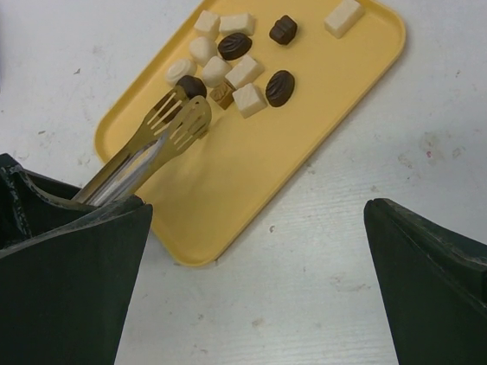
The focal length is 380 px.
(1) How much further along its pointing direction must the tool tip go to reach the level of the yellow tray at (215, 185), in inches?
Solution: 5.3
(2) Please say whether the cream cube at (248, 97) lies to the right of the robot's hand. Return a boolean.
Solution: False
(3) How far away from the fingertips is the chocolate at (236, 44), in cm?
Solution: 27.7
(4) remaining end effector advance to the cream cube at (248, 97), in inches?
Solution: 7.8
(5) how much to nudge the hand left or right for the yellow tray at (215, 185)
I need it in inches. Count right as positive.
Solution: -1.7
